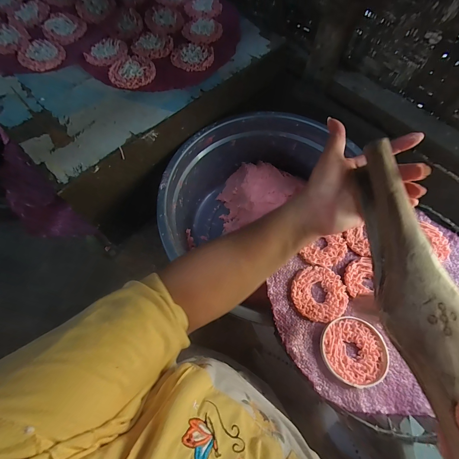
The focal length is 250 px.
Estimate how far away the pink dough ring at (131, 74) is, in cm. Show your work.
Edges: (107, 72), (156, 72)
Real span ≈ 8.9 cm
Apparent span = 156 - 107 = 49 px
Depth = focal length × real span / apparent span = 250 × 8.9 / 49 = 45.4 cm
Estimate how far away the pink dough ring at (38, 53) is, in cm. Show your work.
Edges: (16, 55), (65, 55)
Real span ≈ 9.1 cm
Apparent span = 65 - 16 = 49 px
Depth = focal length × real span / apparent span = 250 × 9.1 / 49 = 46.4 cm
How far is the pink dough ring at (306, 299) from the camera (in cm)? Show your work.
Edges: (290, 296), (348, 296)
Real span ≈ 8.8 cm
Apparent span = 348 - 290 = 58 px
Depth = focal length × real span / apparent span = 250 × 8.8 / 58 = 37.9 cm
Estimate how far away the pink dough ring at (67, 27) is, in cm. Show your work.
Edges: (42, 29), (87, 29)
Real span ≈ 8.9 cm
Apparent span = 87 - 42 = 45 px
Depth = focal length × real span / apparent span = 250 × 8.9 / 45 = 49.4 cm
